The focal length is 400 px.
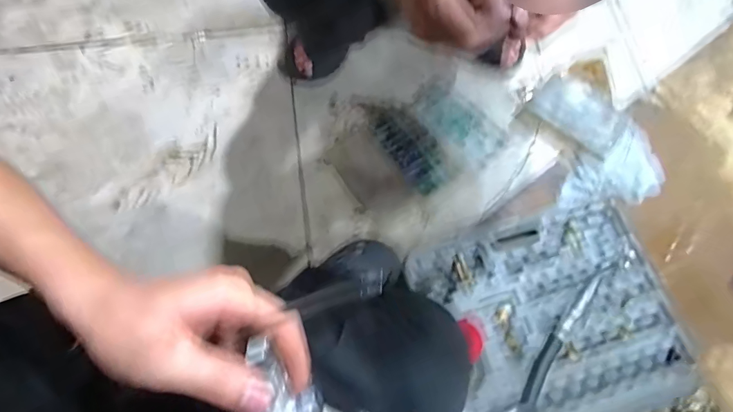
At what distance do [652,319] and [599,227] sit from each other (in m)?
0.188

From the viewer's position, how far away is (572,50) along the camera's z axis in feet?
3.040

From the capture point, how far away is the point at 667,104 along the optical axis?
937 mm

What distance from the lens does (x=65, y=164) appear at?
0.822 metres

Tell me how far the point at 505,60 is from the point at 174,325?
92.6 cm

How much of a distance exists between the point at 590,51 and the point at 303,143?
2.291 feet

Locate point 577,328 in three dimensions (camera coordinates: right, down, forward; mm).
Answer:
(386, 225, 737)

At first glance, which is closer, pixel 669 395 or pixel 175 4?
pixel 669 395

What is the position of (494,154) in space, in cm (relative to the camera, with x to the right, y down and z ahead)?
(27.4, -11.0, 85.9)

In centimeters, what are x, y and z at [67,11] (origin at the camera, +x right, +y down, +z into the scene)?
(-68.7, -44.7, 92.4)

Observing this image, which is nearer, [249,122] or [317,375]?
[317,375]

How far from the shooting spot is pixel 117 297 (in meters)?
0.215

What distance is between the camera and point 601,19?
3.125ft

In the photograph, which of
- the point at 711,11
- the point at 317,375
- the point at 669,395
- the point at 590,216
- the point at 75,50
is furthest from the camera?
the point at 711,11

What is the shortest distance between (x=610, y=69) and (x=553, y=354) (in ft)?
2.184

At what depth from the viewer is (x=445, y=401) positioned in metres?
0.300

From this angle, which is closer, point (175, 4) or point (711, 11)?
point (175, 4)

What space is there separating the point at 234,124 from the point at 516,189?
0.616 m

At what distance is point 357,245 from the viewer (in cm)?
74.1

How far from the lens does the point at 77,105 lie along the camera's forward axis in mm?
869

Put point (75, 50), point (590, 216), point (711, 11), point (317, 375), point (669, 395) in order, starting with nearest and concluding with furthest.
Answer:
point (317, 375)
point (669, 395)
point (590, 216)
point (75, 50)
point (711, 11)

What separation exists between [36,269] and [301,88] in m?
0.725

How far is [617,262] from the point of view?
71.5 centimetres
